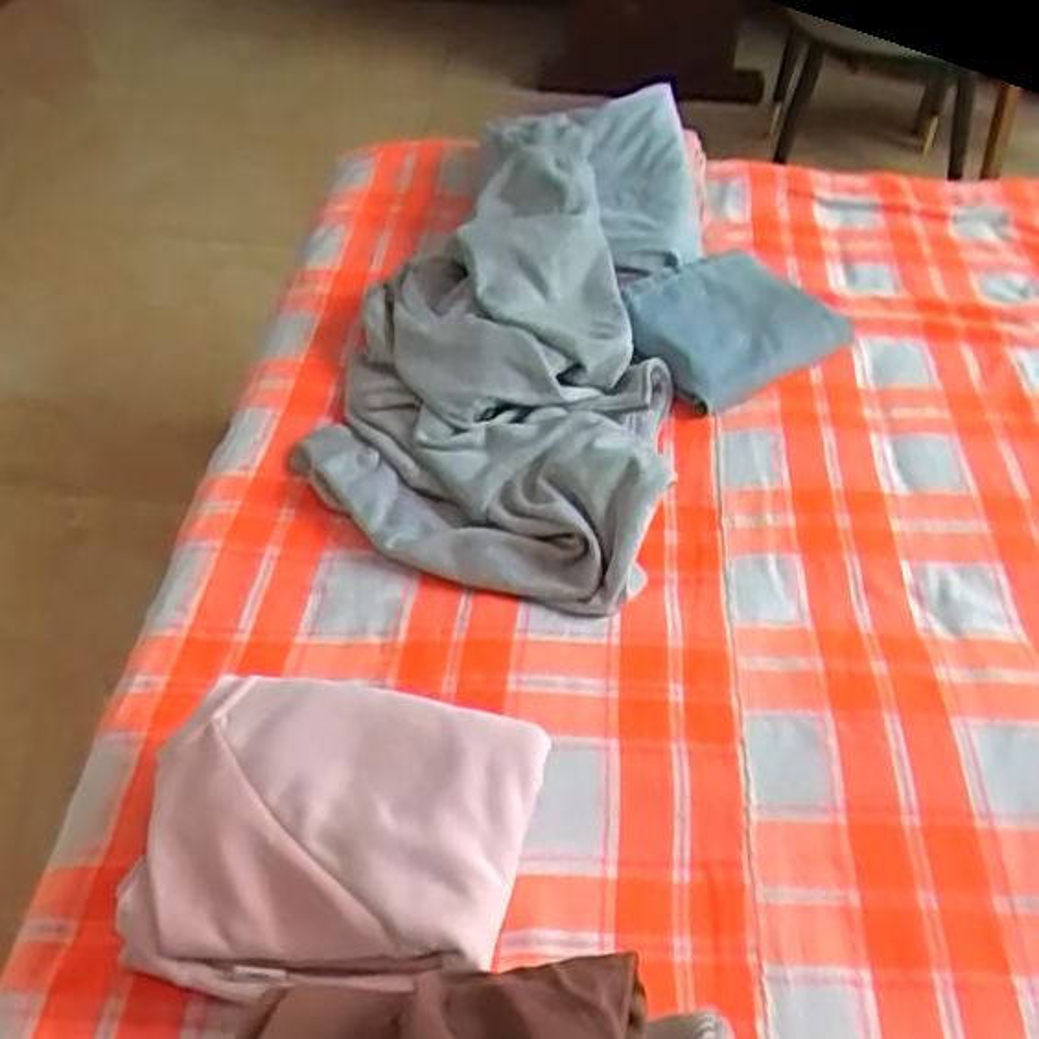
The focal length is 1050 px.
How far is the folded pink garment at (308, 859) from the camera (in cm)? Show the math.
Endpoints: (146, 831), (528, 831)
Actual size ≈ 23.9 cm
Apparent size = 528 - 146 = 382 px
Depth = focal length × actual size / apparent size = 1050 × 23.9 / 382 = 65.7 cm
